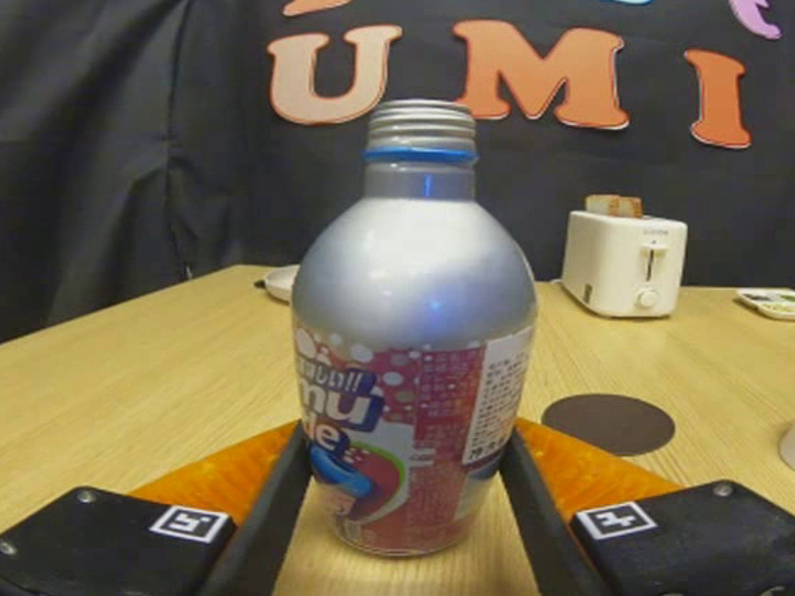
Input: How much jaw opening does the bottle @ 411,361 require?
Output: About 5.6cm, judging by the image.
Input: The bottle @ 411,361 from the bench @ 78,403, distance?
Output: Roughly 26.6cm.
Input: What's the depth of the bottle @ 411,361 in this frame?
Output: Somewhere near 9.7cm.
